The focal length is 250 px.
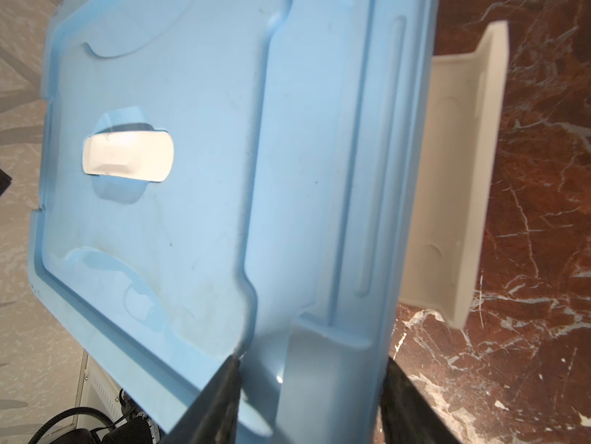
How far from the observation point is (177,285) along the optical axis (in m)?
0.12

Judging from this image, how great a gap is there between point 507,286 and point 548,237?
44 millimetres

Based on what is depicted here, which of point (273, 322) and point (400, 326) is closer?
point (273, 322)

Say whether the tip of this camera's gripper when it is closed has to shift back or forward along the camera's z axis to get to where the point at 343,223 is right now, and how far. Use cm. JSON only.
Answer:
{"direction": "back", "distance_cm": 2.1}

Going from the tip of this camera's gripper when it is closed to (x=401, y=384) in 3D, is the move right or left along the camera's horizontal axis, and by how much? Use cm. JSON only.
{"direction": "right", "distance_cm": 2.9}

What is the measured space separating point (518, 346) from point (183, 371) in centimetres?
23.3

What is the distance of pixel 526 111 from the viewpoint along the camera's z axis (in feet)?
0.61

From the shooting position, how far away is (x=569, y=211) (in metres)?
0.17

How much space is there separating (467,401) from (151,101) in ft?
1.00

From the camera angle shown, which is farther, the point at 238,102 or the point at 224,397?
the point at 238,102

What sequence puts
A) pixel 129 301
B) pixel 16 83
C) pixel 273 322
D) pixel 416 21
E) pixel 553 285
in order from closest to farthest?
pixel 416 21, pixel 273 322, pixel 129 301, pixel 553 285, pixel 16 83

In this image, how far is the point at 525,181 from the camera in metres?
0.18

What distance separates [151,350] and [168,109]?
4.57 inches

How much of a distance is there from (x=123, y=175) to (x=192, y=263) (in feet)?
0.26

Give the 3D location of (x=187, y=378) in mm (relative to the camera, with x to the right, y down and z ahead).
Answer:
(-49, 67, 116)

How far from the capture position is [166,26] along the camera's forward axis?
13.5 cm

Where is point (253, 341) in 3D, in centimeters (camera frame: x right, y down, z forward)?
(-1.6, 4.2, 9.4)

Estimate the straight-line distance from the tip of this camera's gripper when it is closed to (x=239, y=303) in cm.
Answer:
3.3

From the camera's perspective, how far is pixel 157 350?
129 mm

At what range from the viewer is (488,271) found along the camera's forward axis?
0.640 feet

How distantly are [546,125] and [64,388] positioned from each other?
38.06 inches

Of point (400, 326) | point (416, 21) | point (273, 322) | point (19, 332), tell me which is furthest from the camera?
point (19, 332)

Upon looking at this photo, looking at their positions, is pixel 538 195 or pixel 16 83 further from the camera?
pixel 16 83

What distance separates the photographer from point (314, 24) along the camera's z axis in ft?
0.27

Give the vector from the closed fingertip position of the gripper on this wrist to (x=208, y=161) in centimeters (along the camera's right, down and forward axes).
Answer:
(-4.2, -7.6, 1.9)

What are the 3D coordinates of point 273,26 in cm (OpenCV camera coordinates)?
(-0.8, -6.8, 9.4)

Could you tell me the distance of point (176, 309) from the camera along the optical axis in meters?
0.12
